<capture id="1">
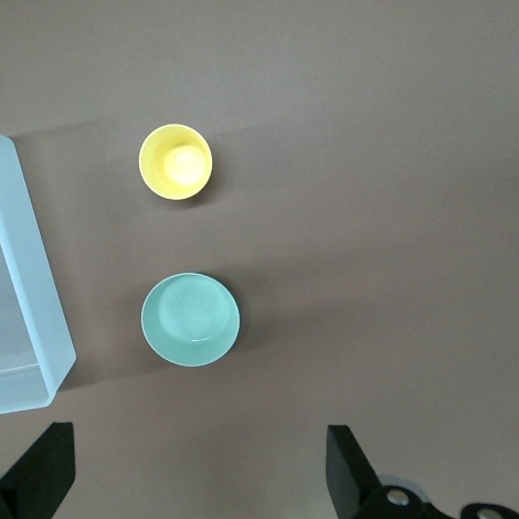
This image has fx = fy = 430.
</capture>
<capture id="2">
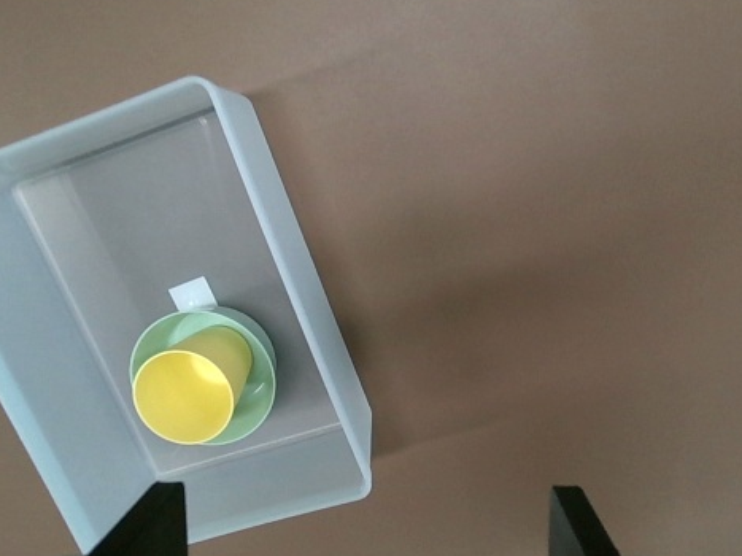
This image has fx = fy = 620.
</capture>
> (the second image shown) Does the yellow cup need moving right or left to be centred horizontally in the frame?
right
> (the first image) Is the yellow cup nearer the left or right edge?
left
